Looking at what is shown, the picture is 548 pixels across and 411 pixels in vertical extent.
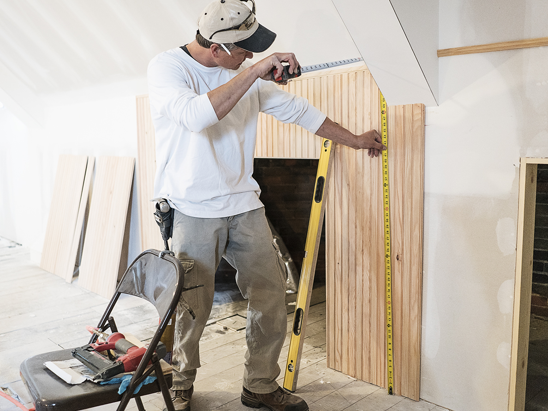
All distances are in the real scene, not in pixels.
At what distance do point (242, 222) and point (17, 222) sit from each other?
189 inches

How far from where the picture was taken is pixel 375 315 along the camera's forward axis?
2395 mm

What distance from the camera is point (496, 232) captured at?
200 cm

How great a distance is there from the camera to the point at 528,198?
6.42 ft

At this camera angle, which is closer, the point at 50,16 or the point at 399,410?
the point at 399,410

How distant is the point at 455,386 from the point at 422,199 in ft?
2.65

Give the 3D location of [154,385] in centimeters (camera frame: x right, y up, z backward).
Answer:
(-39, -59, -164)

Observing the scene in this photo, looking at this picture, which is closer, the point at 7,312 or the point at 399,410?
the point at 399,410

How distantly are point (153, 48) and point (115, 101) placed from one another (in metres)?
0.99

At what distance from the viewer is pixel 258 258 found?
7.03 feet

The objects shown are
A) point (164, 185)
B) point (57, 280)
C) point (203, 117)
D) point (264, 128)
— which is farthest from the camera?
point (57, 280)

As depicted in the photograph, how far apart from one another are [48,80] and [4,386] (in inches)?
118

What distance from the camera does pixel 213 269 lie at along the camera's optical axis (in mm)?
2090

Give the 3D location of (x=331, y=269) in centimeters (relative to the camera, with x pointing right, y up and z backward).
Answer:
(29, -32, -258)

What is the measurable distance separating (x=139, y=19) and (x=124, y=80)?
2.82 ft

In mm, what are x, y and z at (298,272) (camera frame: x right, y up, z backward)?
(203, -570, -4282)

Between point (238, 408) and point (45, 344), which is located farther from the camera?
point (45, 344)

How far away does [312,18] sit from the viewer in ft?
7.58

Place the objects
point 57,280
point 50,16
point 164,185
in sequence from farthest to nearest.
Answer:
1. point 57,280
2. point 50,16
3. point 164,185

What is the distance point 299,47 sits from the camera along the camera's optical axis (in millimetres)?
2518

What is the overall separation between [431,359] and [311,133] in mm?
1182

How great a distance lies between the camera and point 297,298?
2.42 metres

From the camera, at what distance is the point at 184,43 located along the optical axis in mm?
3062
